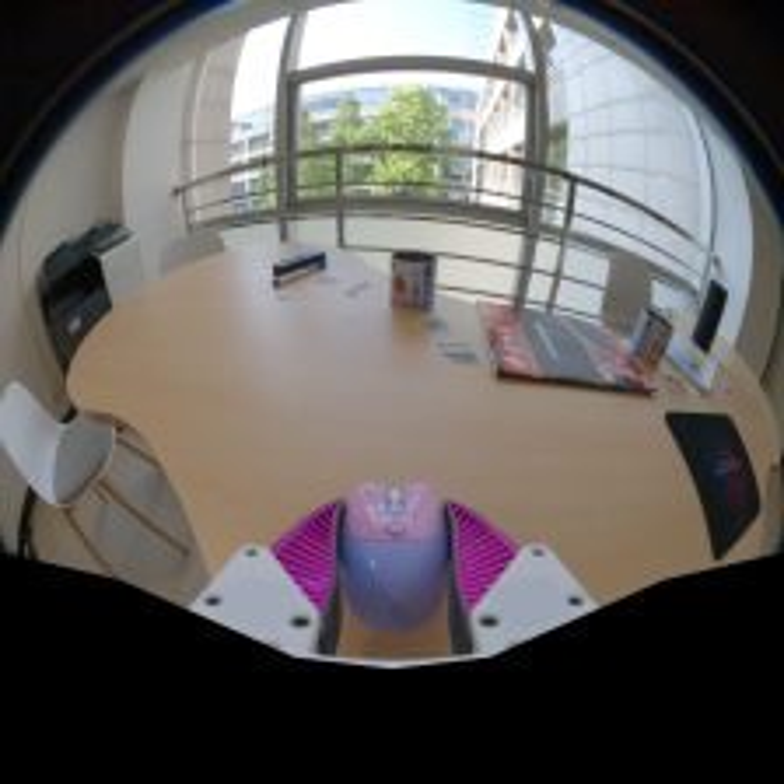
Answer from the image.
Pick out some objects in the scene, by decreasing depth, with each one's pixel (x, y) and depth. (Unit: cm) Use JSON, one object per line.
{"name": "white chair", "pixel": [201, 243], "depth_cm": 109.9}
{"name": "white chair", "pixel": [628, 285], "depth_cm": 105.4}
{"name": "mug", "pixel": [414, 274], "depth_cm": 43.3}
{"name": "red and black book", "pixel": [523, 344], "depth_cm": 40.1}

